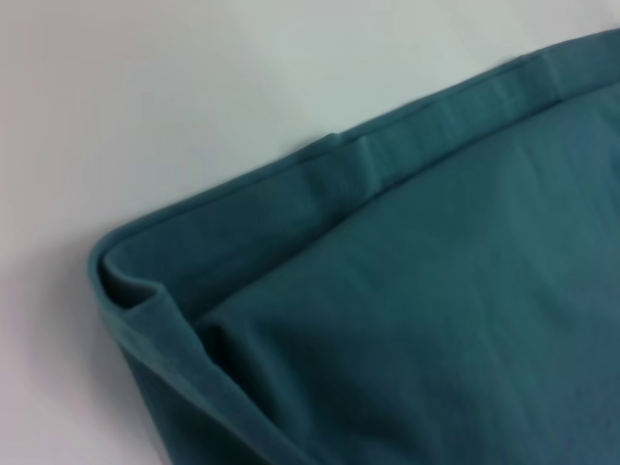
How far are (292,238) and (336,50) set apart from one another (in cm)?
10.9

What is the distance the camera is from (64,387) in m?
0.175

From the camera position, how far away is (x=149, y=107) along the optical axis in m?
0.224

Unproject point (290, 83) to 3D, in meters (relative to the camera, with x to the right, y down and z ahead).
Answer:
(-0.009, -0.066, 0.267)

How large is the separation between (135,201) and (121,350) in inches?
2.06

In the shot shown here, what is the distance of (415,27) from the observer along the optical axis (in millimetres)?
332

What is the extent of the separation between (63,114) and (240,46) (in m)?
0.086

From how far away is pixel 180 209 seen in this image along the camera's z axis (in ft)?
0.705

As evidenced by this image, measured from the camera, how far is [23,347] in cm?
17.3

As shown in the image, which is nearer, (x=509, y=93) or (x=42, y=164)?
(x=42, y=164)

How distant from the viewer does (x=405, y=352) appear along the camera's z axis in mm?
209

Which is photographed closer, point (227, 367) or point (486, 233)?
point (227, 367)

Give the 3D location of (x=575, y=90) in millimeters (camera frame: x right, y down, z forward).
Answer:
(169, -90, 385)

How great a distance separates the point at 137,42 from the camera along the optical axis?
23.2 cm

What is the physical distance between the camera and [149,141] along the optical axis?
21.9cm

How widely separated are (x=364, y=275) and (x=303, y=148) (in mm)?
70

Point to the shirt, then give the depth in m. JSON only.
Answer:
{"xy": [439, 310], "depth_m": 0.225}

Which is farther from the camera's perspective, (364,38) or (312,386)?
(364,38)
